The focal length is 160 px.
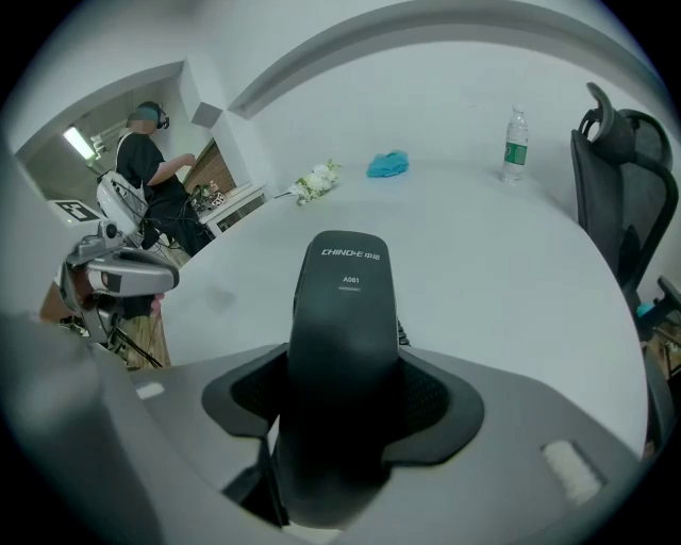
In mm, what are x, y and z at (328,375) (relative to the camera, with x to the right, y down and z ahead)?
(-6, 54, 71)

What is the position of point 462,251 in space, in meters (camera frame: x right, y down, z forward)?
(0.159, -0.021, 0.182)

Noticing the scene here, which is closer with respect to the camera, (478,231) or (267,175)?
(478,231)

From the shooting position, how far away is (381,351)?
0.258 feet

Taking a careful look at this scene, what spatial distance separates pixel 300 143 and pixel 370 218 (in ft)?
3.532

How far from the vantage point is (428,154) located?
64.2cm

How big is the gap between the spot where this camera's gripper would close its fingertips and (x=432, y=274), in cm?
13.9

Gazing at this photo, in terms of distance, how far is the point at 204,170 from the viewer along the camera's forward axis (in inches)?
75.29

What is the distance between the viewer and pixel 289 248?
11.62 inches

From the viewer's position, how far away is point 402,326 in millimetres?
141

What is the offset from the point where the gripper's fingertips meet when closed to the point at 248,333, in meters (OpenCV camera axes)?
(-0.109, 0.030, 0.071)

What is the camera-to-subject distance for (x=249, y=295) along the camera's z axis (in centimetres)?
22.7

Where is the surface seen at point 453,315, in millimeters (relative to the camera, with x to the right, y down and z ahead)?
(107, 45, 132)

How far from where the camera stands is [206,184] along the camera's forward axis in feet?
6.758

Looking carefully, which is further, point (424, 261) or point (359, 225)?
point (359, 225)

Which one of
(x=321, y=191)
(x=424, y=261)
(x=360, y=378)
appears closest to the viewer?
(x=360, y=378)

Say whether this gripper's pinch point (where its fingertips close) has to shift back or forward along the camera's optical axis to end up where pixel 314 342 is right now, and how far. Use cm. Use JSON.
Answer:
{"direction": "back", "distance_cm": 3.1}

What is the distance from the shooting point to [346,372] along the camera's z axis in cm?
7.3

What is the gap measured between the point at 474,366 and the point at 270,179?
5.678 feet

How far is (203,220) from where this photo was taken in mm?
864

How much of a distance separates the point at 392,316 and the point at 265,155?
1661 millimetres

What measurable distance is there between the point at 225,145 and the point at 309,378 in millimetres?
1896

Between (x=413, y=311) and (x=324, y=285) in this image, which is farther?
(x=413, y=311)

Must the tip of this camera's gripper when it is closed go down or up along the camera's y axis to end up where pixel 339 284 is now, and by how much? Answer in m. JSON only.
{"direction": "up", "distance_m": 0.043}

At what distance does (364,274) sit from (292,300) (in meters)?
0.134

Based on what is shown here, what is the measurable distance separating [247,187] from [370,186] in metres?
1.275

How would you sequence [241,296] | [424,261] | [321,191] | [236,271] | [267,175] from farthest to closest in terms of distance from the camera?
[267,175] > [321,191] > [236,271] > [241,296] > [424,261]
